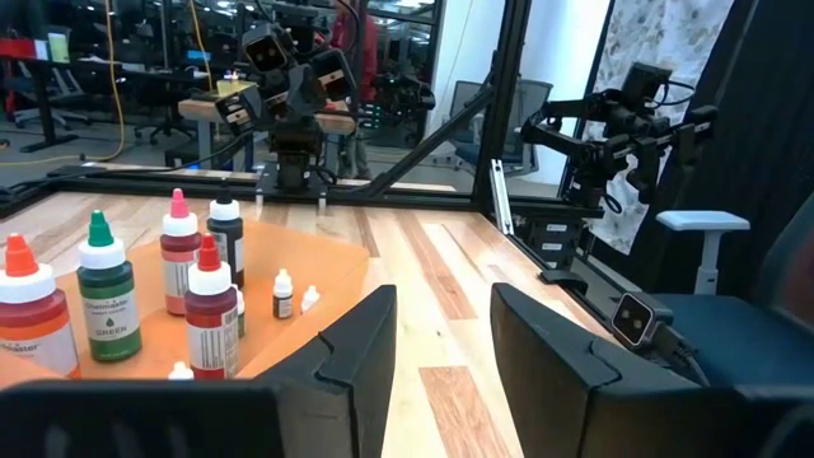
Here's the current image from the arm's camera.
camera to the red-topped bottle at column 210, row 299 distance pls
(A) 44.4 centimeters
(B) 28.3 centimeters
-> (B) 28.3 centimeters
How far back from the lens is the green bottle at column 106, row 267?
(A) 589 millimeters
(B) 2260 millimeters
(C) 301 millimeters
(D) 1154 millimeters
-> (C) 301 millimeters
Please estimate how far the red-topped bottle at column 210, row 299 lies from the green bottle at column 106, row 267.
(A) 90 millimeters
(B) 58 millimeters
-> (A) 90 millimeters
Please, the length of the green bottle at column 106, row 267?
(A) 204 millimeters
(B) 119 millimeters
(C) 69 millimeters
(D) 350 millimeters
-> (B) 119 millimeters
